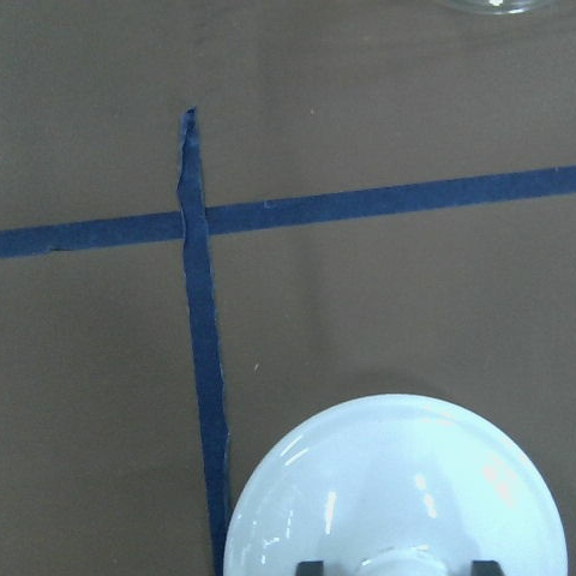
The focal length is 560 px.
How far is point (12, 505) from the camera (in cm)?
18.7
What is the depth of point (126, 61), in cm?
19.6
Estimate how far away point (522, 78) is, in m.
0.197
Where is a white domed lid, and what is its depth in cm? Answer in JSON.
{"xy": [378, 474], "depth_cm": 16.9}
